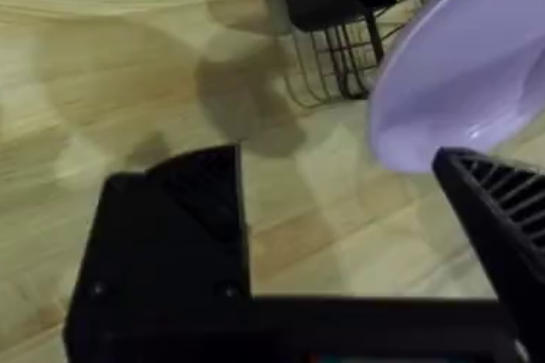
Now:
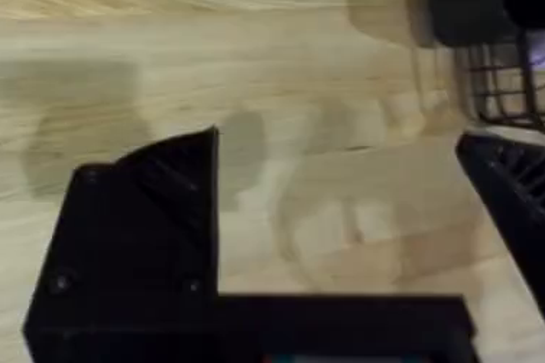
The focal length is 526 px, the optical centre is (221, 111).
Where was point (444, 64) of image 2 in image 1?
[304, 48]
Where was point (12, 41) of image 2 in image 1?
out of view
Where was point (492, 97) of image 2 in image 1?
[351, 74]
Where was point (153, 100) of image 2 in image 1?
[13, 125]
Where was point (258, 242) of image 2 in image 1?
hidden
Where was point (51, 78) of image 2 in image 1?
out of view
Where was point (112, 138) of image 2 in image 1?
out of view
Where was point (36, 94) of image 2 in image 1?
out of view
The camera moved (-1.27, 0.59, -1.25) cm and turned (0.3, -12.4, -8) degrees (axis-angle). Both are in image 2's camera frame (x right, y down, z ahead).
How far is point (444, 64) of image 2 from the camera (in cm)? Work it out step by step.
Match in image 1: (304, 48)
Lens distortion: small
Without the rotation = (304, 48) rotated by (-0.3, 12.4, 8) degrees = (435, 68)
Parallax in x = 435 − 444 = -9 px, too small to triangulate
Depth ≈ 55.2 cm
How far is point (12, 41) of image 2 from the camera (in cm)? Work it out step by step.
Match in image 1: out of view, so can't triangulate
Depth ≈ 40.6 cm
